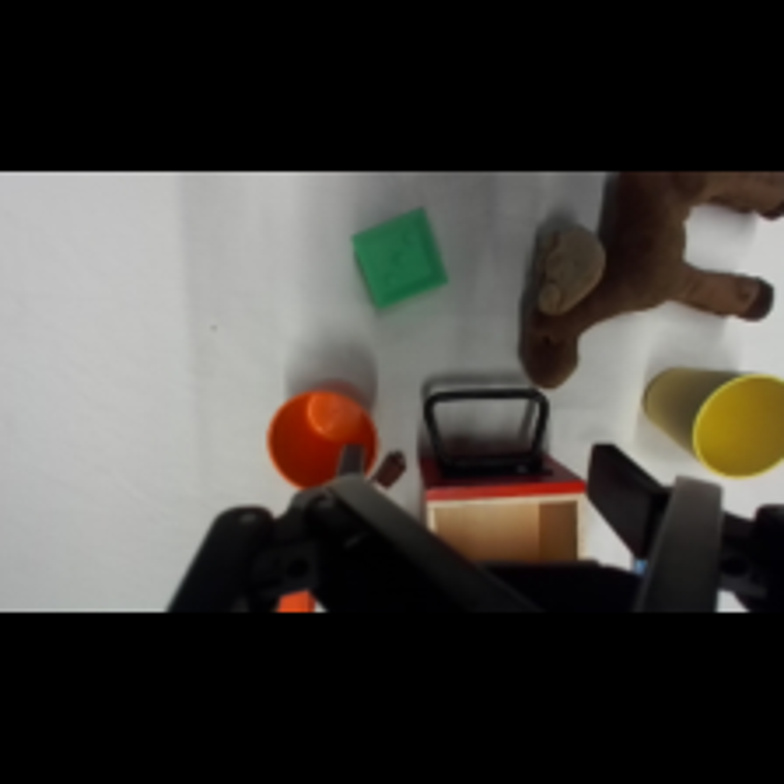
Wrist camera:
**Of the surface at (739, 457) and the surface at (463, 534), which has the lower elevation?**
the surface at (463, 534)

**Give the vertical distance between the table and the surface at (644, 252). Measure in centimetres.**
5.1 centimeters

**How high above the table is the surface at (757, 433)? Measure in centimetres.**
5.8 centimeters

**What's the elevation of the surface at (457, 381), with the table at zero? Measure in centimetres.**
0.0 centimeters

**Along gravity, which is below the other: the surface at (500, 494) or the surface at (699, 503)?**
the surface at (500, 494)

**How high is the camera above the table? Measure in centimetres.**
37.4 centimeters

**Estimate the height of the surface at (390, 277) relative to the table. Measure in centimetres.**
5.0 centimeters

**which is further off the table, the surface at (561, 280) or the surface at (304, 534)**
the surface at (304, 534)

